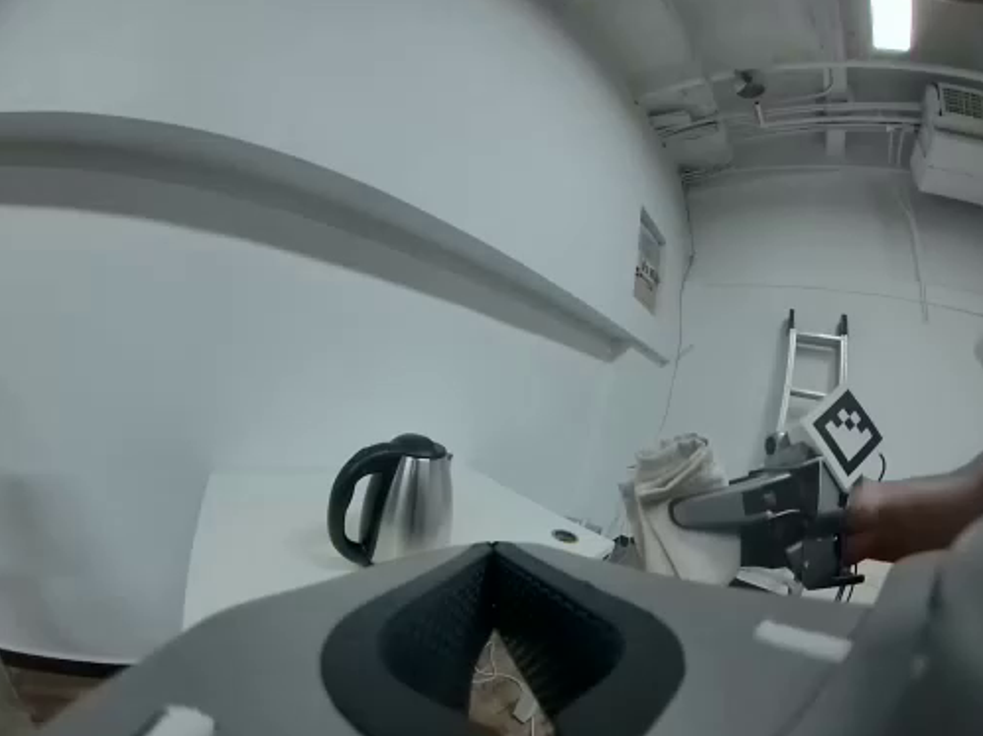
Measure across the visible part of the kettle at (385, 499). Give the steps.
Real size ≈ 17.5 cm
Edge pixels: (329, 499), (450, 499)
Size in the image = 450 − 329 = 121 px
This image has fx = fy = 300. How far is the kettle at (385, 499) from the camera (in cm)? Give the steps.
Distance from the camera = focal length × real size ÷ size in the image = 300 × 17.5 ÷ 121 = 43.4 cm
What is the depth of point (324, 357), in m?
0.694
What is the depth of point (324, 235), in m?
0.619
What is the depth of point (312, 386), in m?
0.689
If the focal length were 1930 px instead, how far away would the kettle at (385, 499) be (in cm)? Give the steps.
Distance from the camera = focal length × real size ÷ size in the image = 1930 × 17.5 ÷ 121 = 279.1 cm
